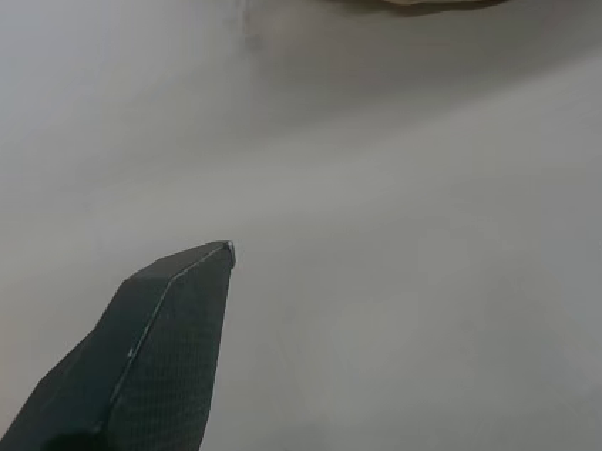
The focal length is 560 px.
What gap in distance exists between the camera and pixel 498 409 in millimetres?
127

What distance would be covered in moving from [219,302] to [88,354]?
3.3 centimetres

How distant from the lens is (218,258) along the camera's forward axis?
0.314ft

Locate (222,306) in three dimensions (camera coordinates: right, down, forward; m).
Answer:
(-0.013, 0.014, 0.098)

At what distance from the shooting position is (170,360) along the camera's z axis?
73 millimetres

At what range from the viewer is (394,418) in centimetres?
13.6

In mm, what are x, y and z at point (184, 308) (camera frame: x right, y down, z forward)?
(-16, 11, 79)

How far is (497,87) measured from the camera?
0.187 m

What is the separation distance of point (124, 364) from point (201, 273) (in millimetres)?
26

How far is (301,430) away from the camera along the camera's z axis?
0.139m

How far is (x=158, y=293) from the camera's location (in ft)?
0.240

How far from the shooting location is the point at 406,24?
0.214m

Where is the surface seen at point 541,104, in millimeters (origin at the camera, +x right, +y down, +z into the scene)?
(79, -40, 177)

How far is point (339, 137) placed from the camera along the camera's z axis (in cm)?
19.9

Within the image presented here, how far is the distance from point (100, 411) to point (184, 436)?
0.021 metres
